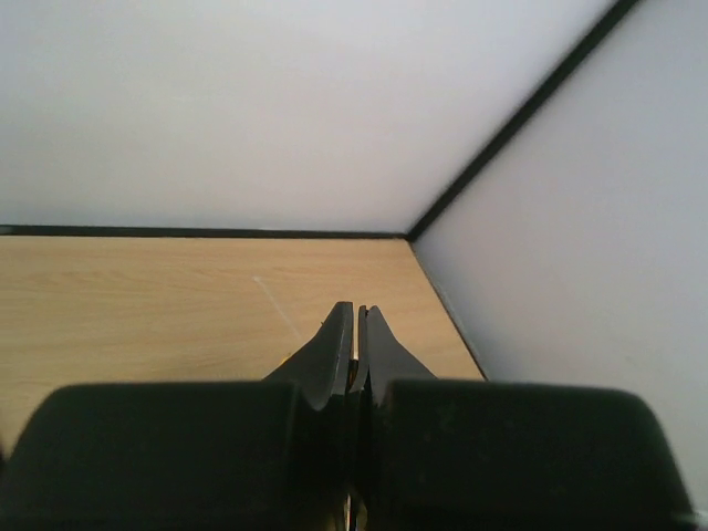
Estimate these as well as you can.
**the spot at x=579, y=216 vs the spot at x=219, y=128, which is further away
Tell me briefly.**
The spot at x=579, y=216 is further.

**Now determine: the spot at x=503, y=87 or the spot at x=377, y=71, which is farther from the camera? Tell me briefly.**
Probably the spot at x=503, y=87.

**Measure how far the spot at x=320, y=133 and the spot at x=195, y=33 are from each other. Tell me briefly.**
It's about 26.1 centimetres.

